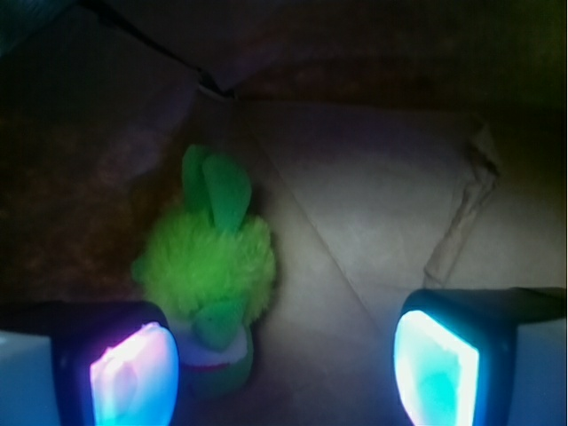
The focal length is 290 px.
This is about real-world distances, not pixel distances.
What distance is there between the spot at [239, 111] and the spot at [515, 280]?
10.6 centimetres

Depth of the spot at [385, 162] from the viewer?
9.4 centimetres

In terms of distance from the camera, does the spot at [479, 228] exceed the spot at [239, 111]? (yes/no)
no

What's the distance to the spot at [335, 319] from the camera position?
9.3 centimetres

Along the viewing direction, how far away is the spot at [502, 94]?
8.4 centimetres

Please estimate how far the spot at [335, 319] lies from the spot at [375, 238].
2.9 centimetres

